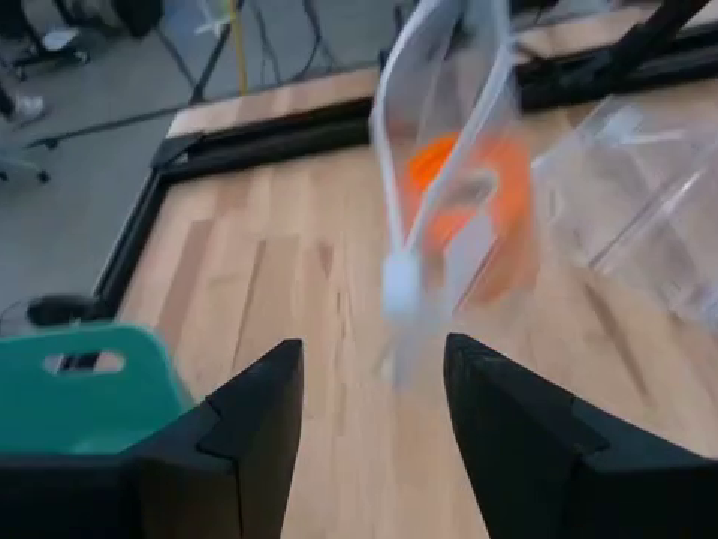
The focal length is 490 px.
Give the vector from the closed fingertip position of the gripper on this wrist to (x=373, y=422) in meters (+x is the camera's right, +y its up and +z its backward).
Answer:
(0.005, -0.085, -0.223)

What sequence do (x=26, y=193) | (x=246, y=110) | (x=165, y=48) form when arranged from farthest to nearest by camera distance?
(x=165, y=48)
(x=26, y=193)
(x=246, y=110)

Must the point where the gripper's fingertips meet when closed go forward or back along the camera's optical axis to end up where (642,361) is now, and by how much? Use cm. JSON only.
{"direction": "forward", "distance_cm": 21.1}

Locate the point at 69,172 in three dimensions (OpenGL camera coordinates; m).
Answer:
(-1.555, 0.518, -2.516)

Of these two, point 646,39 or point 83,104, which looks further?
point 83,104

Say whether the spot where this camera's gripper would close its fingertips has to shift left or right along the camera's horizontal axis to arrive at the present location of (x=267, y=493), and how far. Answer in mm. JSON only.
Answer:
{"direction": "left", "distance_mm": 18}

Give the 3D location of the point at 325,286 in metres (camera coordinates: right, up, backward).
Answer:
(-0.030, -0.015, -0.423)

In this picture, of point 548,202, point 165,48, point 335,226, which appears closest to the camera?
point 548,202

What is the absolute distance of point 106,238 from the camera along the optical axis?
6.693 feet

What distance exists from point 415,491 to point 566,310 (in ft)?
0.549

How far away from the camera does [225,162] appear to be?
22.40 inches

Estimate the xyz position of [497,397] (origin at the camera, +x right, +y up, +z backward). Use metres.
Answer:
(0.022, -0.021, -0.080)

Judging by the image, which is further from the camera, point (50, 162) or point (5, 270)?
point (50, 162)

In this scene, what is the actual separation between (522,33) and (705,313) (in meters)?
0.430

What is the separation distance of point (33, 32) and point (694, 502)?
4637 mm

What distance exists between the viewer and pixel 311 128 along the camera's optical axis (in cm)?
57.4

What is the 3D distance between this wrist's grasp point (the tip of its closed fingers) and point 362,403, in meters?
0.246

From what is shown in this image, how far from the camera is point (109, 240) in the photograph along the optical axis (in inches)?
79.72

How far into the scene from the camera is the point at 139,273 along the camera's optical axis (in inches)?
19.46

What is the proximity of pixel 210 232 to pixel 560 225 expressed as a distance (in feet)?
1.118

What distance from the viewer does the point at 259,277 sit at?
449mm

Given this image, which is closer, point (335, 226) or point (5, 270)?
point (335, 226)

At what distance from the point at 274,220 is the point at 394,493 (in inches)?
11.63

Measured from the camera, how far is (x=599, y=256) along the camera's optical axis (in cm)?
37.9

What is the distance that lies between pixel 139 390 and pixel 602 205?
1.264ft

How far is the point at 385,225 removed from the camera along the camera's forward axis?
456 millimetres

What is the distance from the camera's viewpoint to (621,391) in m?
0.310
